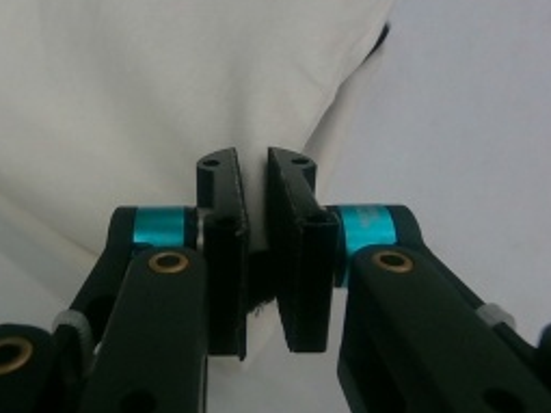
Prompt: Is the spot at pixel (415, 9) farther from the camera than the spot at pixel (22, 208)?
Response: yes

Prompt: Depth-wise, which is further back, the spot at pixel (353, 264) or the spot at pixel (448, 113)?
Response: Of the spot at pixel (353, 264) and the spot at pixel (448, 113), the one farther from the camera is the spot at pixel (448, 113).

Prompt: Distance of the spot at pixel (541, 286) from the lens?
Response: In camera coordinates, the spot at pixel (541, 286) has a depth of 163 mm.

Prompt: Tell me how far into the scene the spot at pixel (411, 161) sits, measured from the camera.
Response: Along the camera's viewing axis, the spot at pixel (411, 161) is 186 mm out.

Prompt: How far is the spot at pixel (27, 89) located from the spot at pixel (415, 9)?
Response: The segment joining the spot at pixel (27, 89) and the spot at pixel (415, 9) has a length of 186 mm.

Prompt: Can you tell how far the spot at pixel (27, 89) is from the camera?
Response: The estimated depth of the spot at pixel (27, 89) from the camera is 170 mm.

Prompt: Estimate, in the real 3D scene, the distance from the spot at pixel (353, 264) to the spot at pixel (448, 113).
Response: The real-world distance between the spot at pixel (353, 264) and the spot at pixel (448, 113) is approximately 146 mm.

